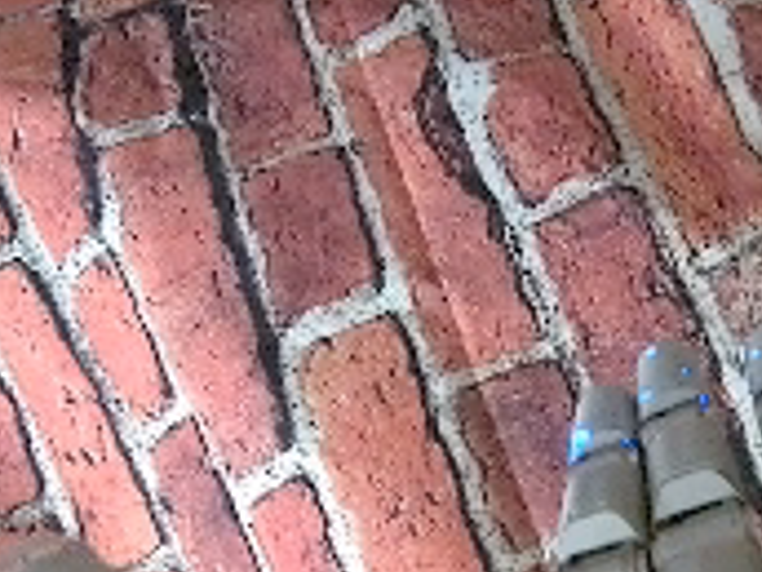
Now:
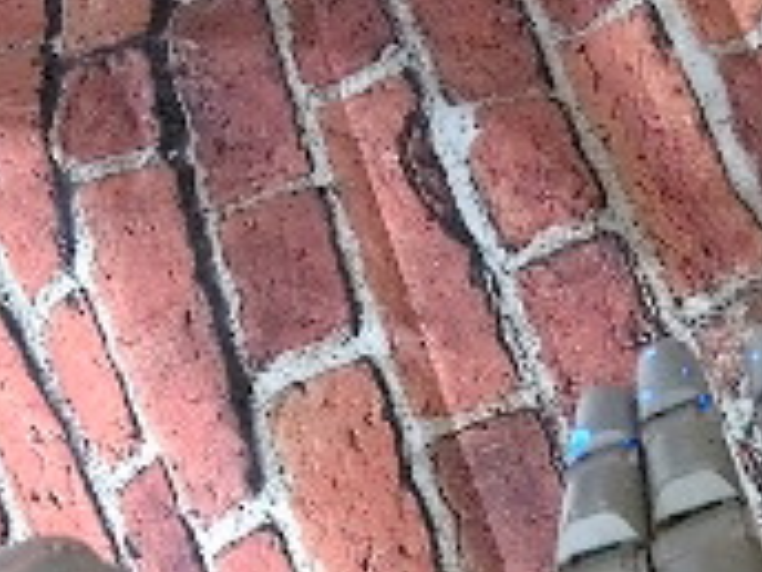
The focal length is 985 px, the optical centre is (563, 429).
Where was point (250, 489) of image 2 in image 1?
[281, 443]
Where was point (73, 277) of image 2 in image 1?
[100, 240]
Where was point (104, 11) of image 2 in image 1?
out of view
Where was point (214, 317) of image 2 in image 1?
[241, 276]
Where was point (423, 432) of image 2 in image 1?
[447, 384]
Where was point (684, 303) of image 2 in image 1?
[700, 254]
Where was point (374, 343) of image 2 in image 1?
[397, 299]
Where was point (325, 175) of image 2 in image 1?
[344, 134]
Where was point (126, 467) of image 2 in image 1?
[158, 424]
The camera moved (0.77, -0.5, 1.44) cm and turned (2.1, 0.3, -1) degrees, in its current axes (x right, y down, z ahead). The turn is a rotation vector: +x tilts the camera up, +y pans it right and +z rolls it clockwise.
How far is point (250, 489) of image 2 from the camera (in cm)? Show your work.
In image 1: (281, 443)
Lens distortion: small
Corrected for the turn = (281, 443) rotated by (-2.1, -0.3, 1) degrees = (275, 474)
Parallax in x = 275 − 250 = 25 px
Pixels from centre = 275 − 563 = -288 px
Depth = (focal length × move right − pixels from centre × move ahead) / parallax = (985 × 0.77 − (-288) × 1.44) / 25 = (758.45 − (-414.72)) / 25 = 1173.17 / 25 = 46.9 cm
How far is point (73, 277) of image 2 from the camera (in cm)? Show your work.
In image 1: (100, 240)
Lens distortion: small, but non-square pixels can throw off triangulation
Depth ≈ 53.1 cm
